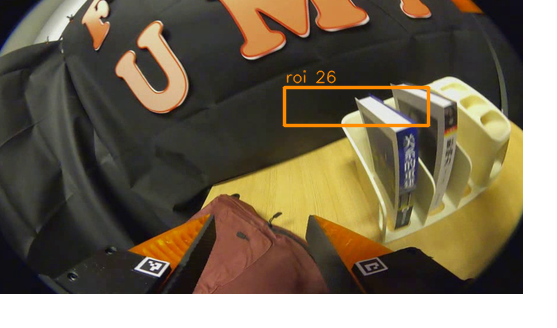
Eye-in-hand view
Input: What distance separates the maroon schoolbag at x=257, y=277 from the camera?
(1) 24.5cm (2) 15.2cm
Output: (1) 24.5cm
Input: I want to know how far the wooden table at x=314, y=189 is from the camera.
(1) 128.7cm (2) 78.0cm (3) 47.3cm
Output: (3) 47.3cm
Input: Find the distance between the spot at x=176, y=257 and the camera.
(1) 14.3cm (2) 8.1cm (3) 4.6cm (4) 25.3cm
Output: (2) 8.1cm
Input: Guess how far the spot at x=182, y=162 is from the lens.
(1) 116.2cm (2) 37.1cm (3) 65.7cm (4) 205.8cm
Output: (3) 65.7cm
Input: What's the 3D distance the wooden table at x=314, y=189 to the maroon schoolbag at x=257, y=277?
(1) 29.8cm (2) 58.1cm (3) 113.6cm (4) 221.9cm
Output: (1) 29.8cm
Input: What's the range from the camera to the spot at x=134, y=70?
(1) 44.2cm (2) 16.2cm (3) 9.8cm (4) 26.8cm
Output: (1) 44.2cm
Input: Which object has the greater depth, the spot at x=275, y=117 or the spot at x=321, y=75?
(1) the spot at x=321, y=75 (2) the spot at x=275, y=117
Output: (2) the spot at x=275, y=117
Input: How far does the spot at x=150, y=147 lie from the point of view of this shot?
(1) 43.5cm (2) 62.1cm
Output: (2) 62.1cm
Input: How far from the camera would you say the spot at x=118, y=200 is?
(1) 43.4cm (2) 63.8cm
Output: (2) 63.8cm
